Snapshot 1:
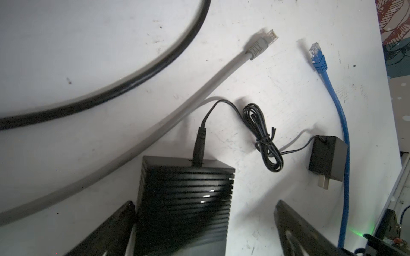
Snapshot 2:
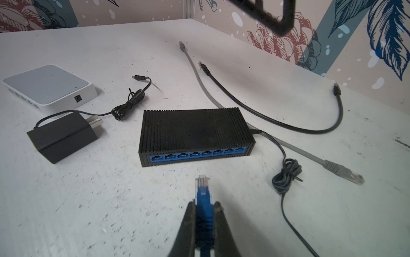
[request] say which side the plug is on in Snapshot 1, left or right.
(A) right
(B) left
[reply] (A)
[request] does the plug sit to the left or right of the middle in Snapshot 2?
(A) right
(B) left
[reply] (B)
